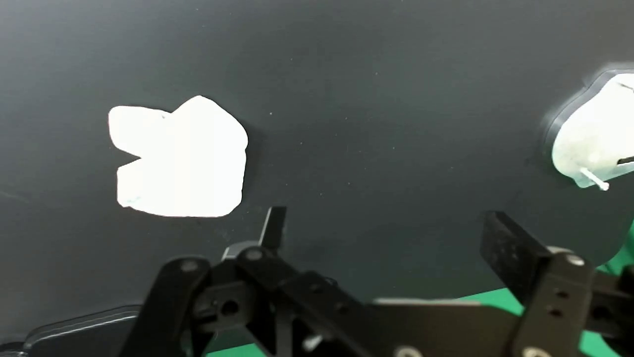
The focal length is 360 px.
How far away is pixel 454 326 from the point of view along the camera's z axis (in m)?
0.088

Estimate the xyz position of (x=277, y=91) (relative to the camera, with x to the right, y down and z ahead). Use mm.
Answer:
(-53, -112, 460)

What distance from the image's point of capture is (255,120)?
47.8 cm

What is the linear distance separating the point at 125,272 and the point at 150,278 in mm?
40

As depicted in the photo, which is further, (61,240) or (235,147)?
(61,240)

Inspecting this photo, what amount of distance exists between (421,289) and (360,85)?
17.83 inches

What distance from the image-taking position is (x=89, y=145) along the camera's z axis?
468 millimetres

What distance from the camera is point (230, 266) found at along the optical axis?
0.116 m

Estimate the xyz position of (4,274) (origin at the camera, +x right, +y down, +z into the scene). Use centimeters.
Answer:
(-49.2, 14.8, 56.8)

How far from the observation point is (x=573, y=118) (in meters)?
0.531

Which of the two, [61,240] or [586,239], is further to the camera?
[586,239]

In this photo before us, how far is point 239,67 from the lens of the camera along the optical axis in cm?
43.7

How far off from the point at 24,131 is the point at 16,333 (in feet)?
1.381

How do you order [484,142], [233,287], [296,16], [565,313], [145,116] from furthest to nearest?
[484,142] > [145,116] > [296,16] > [233,287] > [565,313]

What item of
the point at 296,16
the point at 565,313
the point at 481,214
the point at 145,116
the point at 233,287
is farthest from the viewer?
the point at 481,214

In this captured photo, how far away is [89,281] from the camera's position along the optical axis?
0.597 meters

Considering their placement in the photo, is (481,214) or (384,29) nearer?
(384,29)

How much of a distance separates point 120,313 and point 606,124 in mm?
845

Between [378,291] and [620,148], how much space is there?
468 millimetres

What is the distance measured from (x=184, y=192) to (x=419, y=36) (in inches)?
14.29

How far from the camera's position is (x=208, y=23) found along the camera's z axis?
406 millimetres

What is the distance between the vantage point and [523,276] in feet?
0.426

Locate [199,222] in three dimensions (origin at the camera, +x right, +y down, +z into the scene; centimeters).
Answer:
(-18.5, 6.5, 55.9)
